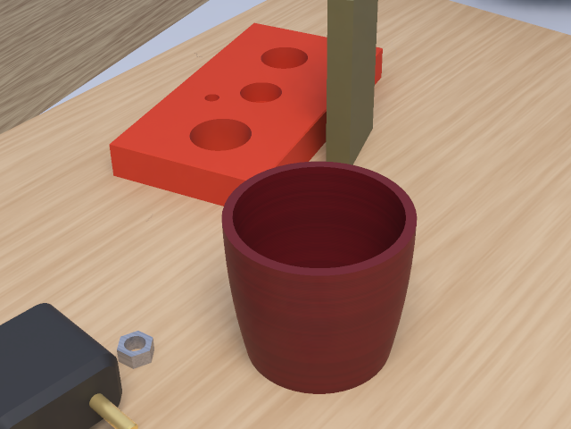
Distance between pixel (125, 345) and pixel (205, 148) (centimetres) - 11 cm
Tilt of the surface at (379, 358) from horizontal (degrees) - 80 degrees
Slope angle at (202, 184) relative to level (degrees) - 90 degrees
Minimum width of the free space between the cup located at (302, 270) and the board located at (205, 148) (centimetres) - 4 cm
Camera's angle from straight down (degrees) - 54 degrees
